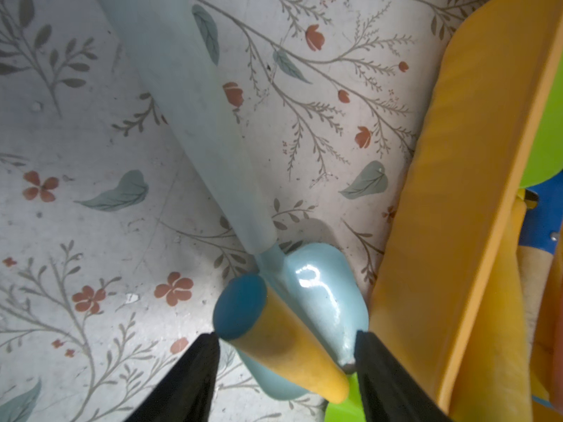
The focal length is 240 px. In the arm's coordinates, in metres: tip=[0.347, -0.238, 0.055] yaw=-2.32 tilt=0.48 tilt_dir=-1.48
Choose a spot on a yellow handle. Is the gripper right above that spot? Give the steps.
Yellow handle: pixel (286, 346)
Where the gripper would land: (283, 343)
Gap right in the picture ~ 0.001 m
Gap up in the picture ~ 0.001 m
Picture right, in the arm's axes = (cos(yaw), sin(yaw)) = (cos(-2.32), sin(-2.32)) = (-0.681, -0.732)
Picture up, in the arm's axes = (-sin(yaw), cos(yaw)) = (0.732, -0.681)
Move = gap right * picture right + gap up * picture up = 0.001 * (-0.681, -0.732) + 0.001 * (0.732, -0.681) = (0.000, -0.001) m
New position = tip + move = (0.347, -0.238) + (0.000, -0.001) = (0.347, -0.239) m
Length of the move = sqrt(0.000**2 + (-0.001)**2) = 0.001 m
Lined up (within 0.02 m)? 0.001 < 0.02, so yes
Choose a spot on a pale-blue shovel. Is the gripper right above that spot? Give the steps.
Pale-blue shovel: pixel (315, 292)
Where the gripper would land: (283, 343)
Gap right in the picture ~ 0.028 m
Gap up in the picture ~ 0.005 m
Picture right, in the arm's axes = (cos(yaw), sin(yaw)) = (cos(-2.32), sin(-2.32)) = (-0.681, -0.732)
Picture up, in the arm's axes = (-sin(yaw), cos(yaw)) = (0.732, -0.681)
Move = gap right * picture right + gap up * picture up = 0.028 * (-0.681, -0.732) + 0.005 * (0.732, -0.681) = (-0.015, -0.024) m
New position = tip + move = (0.347, -0.238) + (-0.015, -0.024) = (0.332, -0.262) m
Length of the move = sqrt((-0.015)**2 + (-0.024)**2) = 0.028 m
Lined up (within 0.02 m)? 0.028 >= 0.02, so no
